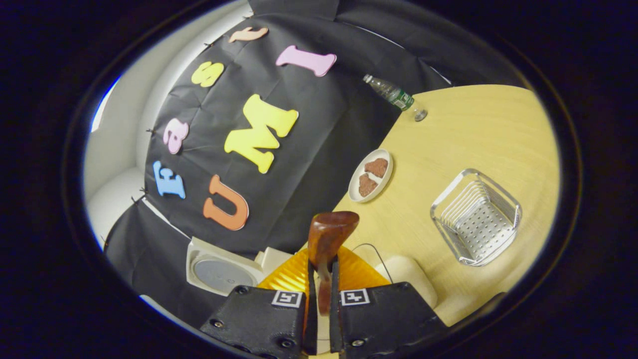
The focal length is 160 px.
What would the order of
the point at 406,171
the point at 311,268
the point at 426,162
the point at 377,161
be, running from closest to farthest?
the point at 311,268
the point at 426,162
the point at 406,171
the point at 377,161

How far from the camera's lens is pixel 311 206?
2.537 ft

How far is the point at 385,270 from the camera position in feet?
0.865

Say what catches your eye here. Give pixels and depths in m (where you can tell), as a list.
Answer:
- plastic bottle (394, 94): 0.354 m
- wooden spoon (327, 239): 0.091 m
- white plate (370, 175): 0.564 m
- wire chopstick holder (475, 217)
- clear rice container (405, 271)

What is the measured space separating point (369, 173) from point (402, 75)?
25.46 inches

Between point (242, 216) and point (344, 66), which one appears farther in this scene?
point (242, 216)

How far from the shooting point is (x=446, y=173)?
267 mm

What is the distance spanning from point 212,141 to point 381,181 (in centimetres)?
82.4

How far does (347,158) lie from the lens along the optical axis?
0.705m

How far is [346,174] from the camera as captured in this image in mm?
728

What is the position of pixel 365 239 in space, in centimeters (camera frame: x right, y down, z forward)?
(12.5, 18.1, 40.5)

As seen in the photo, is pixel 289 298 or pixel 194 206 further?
pixel 194 206

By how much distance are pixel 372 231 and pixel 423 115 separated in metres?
0.437

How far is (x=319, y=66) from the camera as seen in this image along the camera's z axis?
55.0 centimetres

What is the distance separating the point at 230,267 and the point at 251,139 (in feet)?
2.026

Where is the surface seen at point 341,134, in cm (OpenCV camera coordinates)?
(9.3, -24.1, 67.0)

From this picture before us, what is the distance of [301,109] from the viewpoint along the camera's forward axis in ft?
2.077

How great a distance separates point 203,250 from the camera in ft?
0.842
